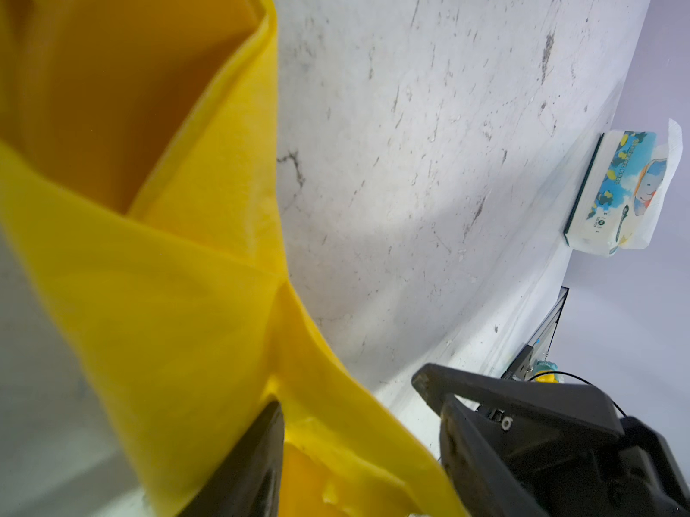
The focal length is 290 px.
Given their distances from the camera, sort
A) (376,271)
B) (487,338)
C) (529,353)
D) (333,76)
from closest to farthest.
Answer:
(333,76)
(376,271)
(487,338)
(529,353)

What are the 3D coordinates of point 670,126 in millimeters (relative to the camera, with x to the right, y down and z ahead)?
(376, -142, 307)

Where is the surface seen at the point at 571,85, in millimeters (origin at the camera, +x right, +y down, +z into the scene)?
(193, -137, 232)

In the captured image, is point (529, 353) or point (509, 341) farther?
point (529, 353)

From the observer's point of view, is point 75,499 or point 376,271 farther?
point 376,271

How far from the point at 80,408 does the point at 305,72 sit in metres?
0.095

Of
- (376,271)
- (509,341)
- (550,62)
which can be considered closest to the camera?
(376,271)

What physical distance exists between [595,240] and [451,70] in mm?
373

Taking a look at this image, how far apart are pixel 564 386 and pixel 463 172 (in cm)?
10.7

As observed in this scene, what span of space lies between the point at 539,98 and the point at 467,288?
13.4 cm

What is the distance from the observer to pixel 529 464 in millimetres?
134

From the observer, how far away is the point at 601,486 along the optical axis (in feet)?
0.371

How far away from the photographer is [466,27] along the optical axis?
0.120m

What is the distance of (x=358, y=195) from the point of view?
10.7 centimetres

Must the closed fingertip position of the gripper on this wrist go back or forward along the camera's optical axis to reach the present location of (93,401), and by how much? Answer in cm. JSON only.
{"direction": "back", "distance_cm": 2.2}

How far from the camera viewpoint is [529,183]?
0.231 m

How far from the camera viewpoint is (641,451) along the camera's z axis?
11.5cm

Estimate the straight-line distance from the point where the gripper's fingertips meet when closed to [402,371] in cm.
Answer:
8.6

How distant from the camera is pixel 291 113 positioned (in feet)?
0.266

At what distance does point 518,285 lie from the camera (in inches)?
11.85

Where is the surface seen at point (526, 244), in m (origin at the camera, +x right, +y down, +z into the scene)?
(0.182, -0.014, 0.278)

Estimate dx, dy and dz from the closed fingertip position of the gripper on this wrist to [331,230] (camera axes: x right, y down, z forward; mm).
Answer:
(-10, -59, 9)

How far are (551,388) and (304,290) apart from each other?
0.113m

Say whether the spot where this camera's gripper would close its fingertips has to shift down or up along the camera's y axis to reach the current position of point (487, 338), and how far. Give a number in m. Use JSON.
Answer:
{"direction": "down", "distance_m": 0.024}

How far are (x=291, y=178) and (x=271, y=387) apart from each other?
0.193ft

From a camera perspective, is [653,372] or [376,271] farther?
[653,372]

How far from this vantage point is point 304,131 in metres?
0.085
